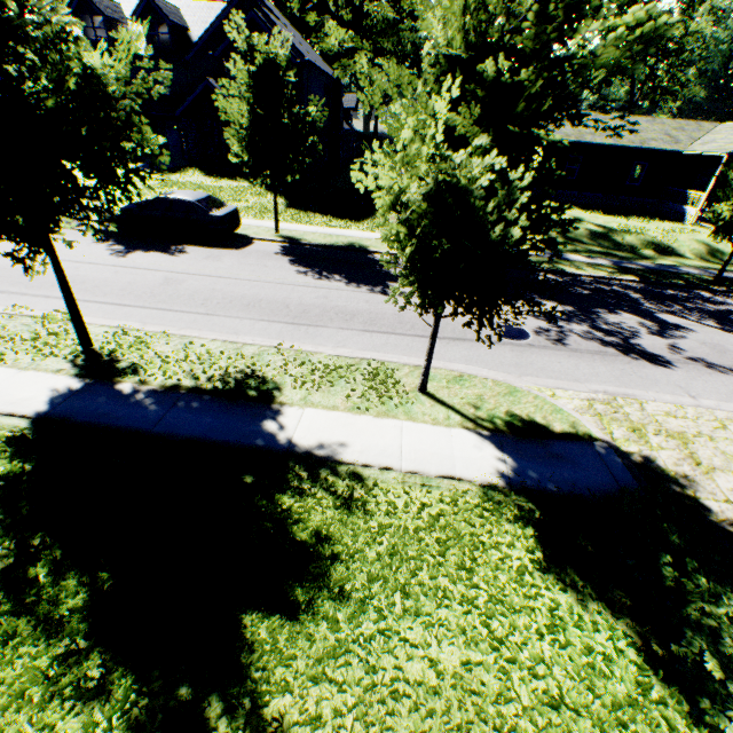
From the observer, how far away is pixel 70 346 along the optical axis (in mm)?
7613

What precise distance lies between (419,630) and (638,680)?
200 cm

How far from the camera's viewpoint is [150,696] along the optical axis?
2988mm

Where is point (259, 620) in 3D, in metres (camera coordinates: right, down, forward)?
(-1.04, 2.46, 3.55)

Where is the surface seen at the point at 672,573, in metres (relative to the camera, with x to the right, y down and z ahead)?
(3.37, 2.28, 4.04)

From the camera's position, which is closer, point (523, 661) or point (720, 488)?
point (523, 661)

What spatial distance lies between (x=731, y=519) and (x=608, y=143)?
31.2 metres

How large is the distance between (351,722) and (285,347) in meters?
6.52

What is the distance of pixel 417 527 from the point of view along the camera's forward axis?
4699mm

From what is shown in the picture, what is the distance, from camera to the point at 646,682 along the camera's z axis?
3445 millimetres

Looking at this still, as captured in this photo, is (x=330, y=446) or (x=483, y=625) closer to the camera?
(x=483, y=625)

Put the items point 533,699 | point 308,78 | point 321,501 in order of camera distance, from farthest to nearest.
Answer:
point 308,78, point 321,501, point 533,699

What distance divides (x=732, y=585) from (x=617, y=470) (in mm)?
2189

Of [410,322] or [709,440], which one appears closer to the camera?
[709,440]

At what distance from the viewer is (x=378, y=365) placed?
7980 millimetres

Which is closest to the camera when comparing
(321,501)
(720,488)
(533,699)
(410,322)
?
(533,699)

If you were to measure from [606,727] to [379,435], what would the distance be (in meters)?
4.02

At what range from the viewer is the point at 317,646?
3.42m

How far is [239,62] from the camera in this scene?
41.9ft

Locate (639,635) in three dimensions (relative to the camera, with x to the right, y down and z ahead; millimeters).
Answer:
(2820, 2772, 3783)

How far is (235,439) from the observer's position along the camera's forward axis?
5.82 m

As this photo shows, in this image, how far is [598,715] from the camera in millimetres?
3133

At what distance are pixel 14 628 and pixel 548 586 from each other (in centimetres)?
530
